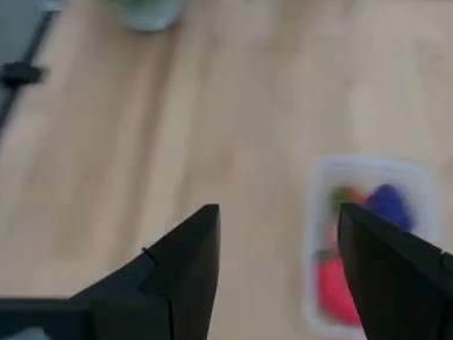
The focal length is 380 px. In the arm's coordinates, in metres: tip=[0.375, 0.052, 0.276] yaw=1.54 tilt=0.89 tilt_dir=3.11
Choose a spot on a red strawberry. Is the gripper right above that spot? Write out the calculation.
Red strawberry: pixel (335, 299)
Spot straight below the gripper: (252, 331)
Offset right in the picture: about 0.071 m
Offset up in the picture: about 0.020 m
Picture right, in the arm's axes = (cos(yaw), sin(yaw)) = (cos(1.54), sin(1.54)) = (0.031, 1.000)
Picture up, in the arm's axes = (-sin(yaw), cos(yaw)) = (-1.000, 0.031)
Move = offset right * picture right + offset up * picture up = 0.071 * (0.031, 1.000) + 0.020 * (-1.000, 0.031) = (-0.018, 0.072) m
Target = tip + move = (0.375, 0.052) + (-0.018, 0.072) = (0.357, 0.124) m
Length of the move = sqrt((-0.018)^2 + 0.072^2) = 0.074 m
Lined up (within 0.02 m)? 0.074 >= 0.02, so no
